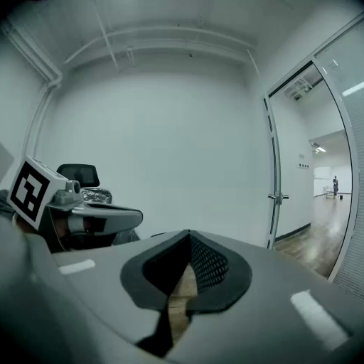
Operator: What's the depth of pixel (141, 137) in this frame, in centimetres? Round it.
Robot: 116 centimetres
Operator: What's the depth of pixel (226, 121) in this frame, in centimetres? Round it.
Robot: 122 centimetres
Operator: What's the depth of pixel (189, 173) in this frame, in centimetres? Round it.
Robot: 121 centimetres
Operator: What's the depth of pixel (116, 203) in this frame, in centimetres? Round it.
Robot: 118 centimetres
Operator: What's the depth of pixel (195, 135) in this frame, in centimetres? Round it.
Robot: 120 centimetres
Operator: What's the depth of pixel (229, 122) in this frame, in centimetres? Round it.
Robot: 122 centimetres
